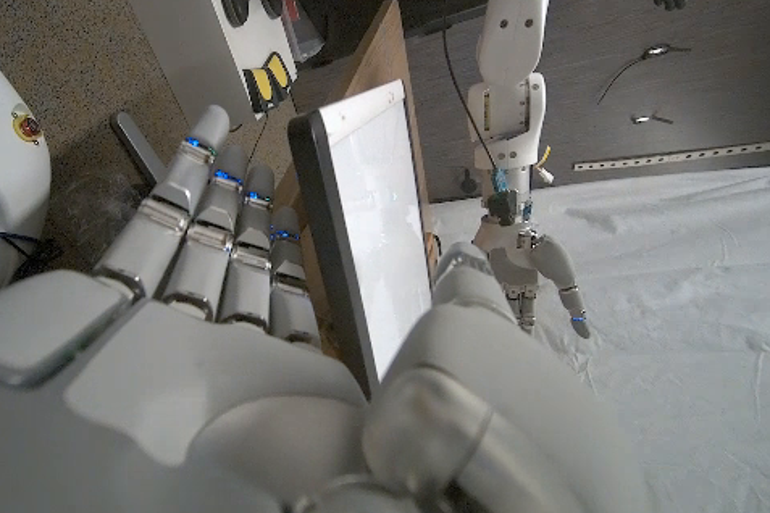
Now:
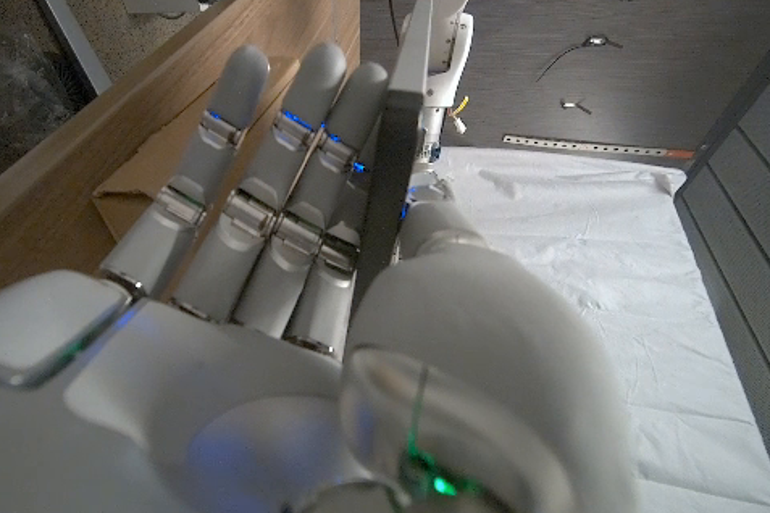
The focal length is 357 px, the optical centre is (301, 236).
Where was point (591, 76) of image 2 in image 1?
[661, 86]
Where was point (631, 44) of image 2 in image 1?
[700, 44]
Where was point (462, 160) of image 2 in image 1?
[542, 202]
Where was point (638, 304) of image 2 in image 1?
out of view
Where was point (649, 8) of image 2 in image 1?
[710, 6]
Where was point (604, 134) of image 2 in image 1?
[694, 140]
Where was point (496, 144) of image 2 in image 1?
[571, 176]
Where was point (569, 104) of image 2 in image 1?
[642, 118]
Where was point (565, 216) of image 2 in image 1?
[690, 243]
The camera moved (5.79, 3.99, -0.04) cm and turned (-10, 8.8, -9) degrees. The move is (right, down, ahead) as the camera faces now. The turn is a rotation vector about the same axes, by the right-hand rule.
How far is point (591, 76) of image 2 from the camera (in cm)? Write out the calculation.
Match in image 1: (661, 86)
Lens distortion: small, but non-square pixels can throw off triangulation
Depth: about 171.8 cm
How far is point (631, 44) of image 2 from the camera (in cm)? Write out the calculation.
Match in image 1: (700, 44)
Lens distortion: small, but non-square pixels can throw off triangulation
Depth: about 158.6 cm
